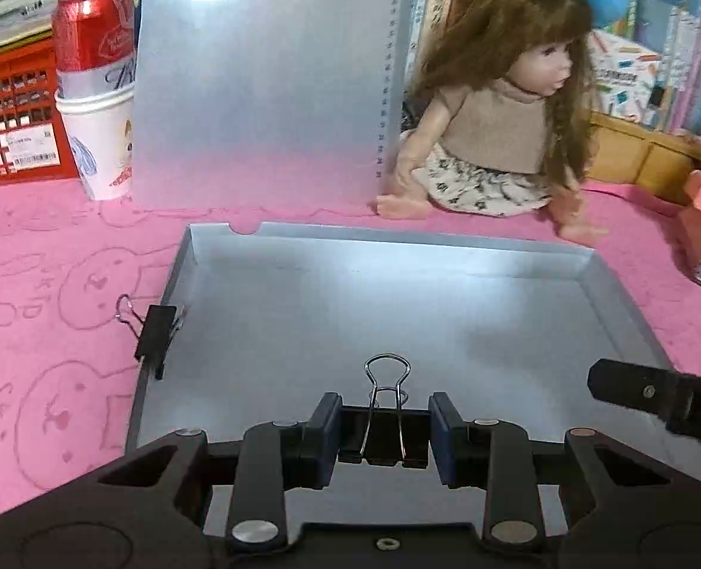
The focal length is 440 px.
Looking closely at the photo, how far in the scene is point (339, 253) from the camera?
0.287 metres

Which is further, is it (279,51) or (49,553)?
(279,51)

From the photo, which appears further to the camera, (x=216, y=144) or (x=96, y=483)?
(x=216, y=144)

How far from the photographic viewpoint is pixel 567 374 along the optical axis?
252 millimetres

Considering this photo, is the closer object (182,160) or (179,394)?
(179,394)

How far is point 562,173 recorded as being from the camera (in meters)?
0.352

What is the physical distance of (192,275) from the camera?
26.7 cm

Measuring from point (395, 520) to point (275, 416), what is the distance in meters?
0.077

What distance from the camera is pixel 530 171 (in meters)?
0.369

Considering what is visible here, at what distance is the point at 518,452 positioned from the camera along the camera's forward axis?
8.1 cm

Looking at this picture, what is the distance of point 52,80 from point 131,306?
238 millimetres

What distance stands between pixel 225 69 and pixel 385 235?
185 millimetres

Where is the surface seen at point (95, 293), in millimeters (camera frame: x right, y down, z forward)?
(-170, 5, 259)

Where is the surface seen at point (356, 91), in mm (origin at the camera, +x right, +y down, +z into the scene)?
(2, -159, 339)

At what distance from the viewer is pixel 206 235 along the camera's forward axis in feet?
0.890

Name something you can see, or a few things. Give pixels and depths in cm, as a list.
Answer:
- binder clip (383, 427): 13.3 cm
- grey tray (390, 303): 27.6 cm

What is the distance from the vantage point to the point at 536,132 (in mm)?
348

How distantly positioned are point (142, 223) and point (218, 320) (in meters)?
0.128
